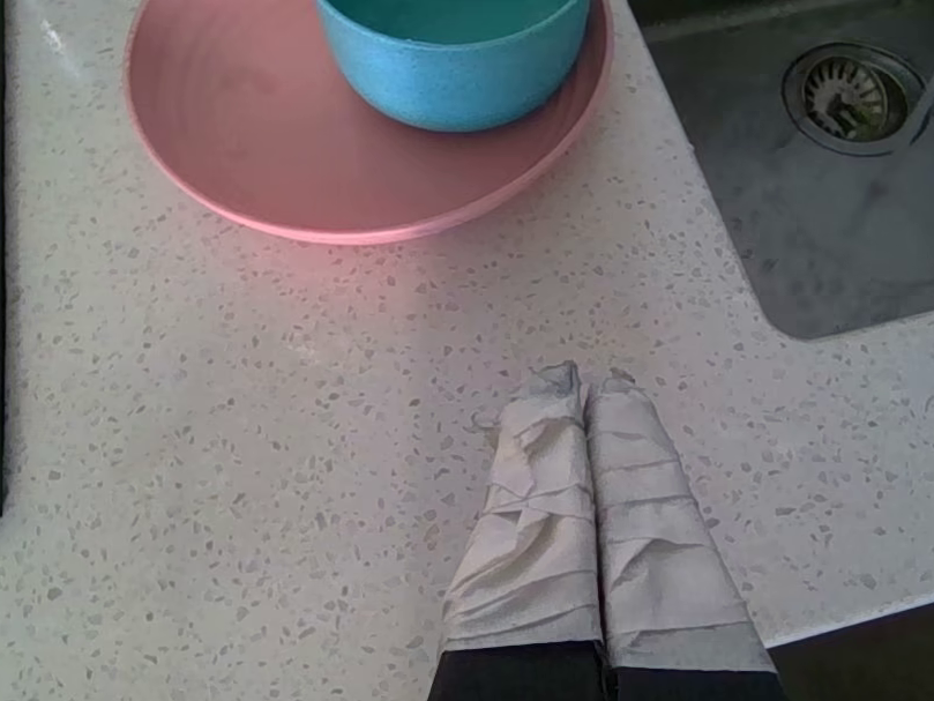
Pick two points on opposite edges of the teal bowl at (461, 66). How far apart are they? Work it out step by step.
Actual size ≈ 9.2 cm
Edges: (338, 66), (573, 66)
Size in pixels = 573 - 338 = 235 px
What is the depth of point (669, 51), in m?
0.338
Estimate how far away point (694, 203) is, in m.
0.307
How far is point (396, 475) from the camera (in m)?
0.273
